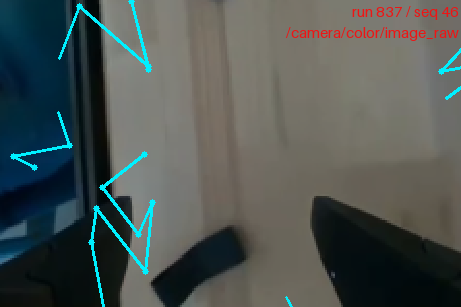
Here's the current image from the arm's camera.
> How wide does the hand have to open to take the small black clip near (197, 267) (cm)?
1.9 cm
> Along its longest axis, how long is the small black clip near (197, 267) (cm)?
5.6 cm
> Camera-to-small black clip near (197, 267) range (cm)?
19.3 cm
